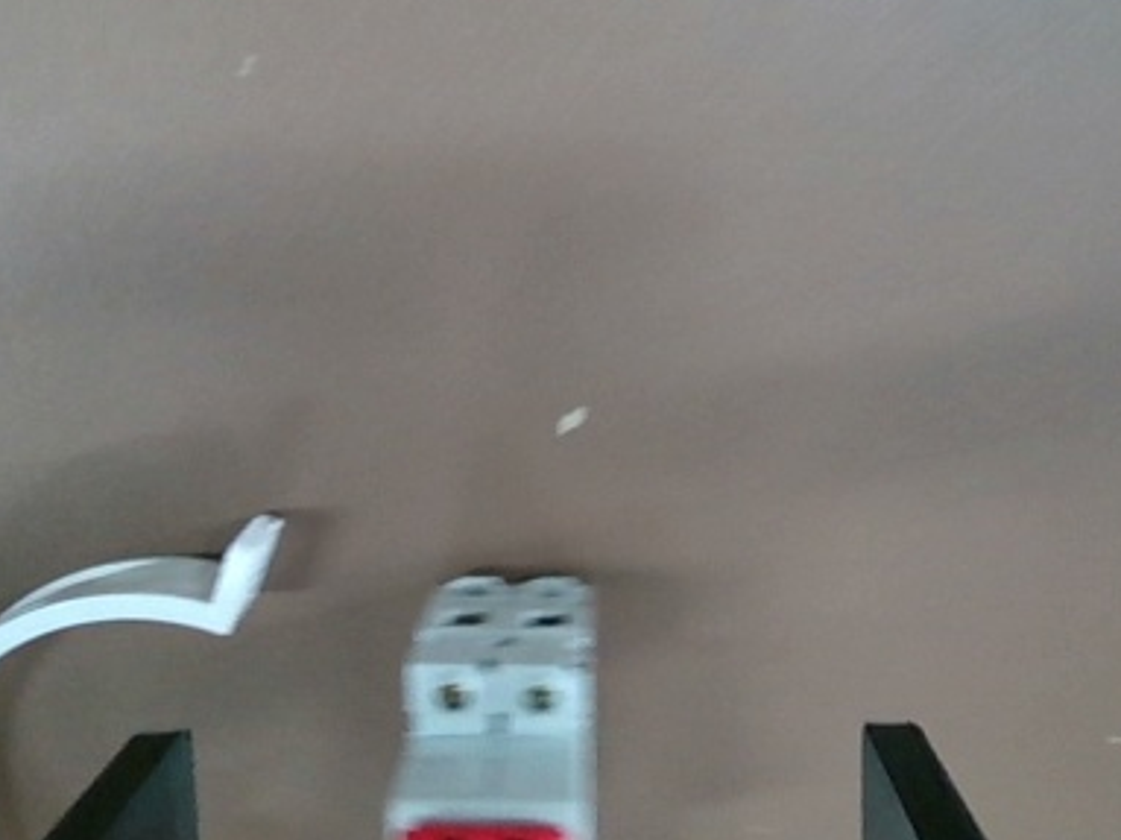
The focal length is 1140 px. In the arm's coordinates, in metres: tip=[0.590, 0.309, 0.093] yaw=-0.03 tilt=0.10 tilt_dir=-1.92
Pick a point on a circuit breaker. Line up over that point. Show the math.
Circuit breaker: at (490, 829)
Going straight down, the gripper lands at: (565, 507)
Offset right in the picture ≈ -0.011 m
Offset up in the picture ≈ -0.037 m
Picture right, in the arm's axes = (cos(yaw), sin(yaw)) = (cos(-0.03), sin(-0.03)) = (1.000, -0.030)
Picture up, in the arm's axes = (-sin(yaw), cos(yaw)) = (0.030, 1.000)
Move = offset right × picture right + offset up × picture up = -0.011 × (1.000, -0.030) + (-0.037) × (0.030, 1.000) = (-0.012, -0.037) m
Goal = tip + move = (0.590, 0.309) + (-0.012, -0.037) = (0.578, 0.272) m
Length of the move = √((-0.012)² + (-0.037)²) = 0.039 m
Lined up already (within 0.02 m)? 0.039 ≥ 0.02, so no
